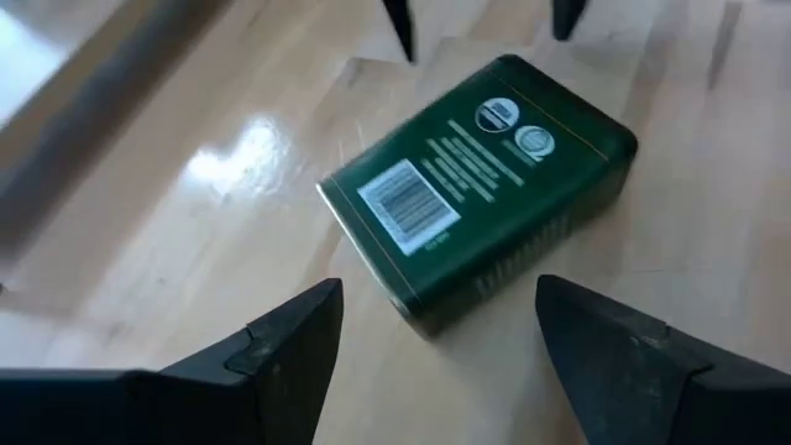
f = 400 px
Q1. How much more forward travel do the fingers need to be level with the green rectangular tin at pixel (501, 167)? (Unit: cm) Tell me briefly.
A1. Approx. 1.2 cm.

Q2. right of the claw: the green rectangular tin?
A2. Yes.

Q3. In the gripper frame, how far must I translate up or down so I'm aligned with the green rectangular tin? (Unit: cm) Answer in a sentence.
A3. The green rectangular tin is 3.3 cm up.

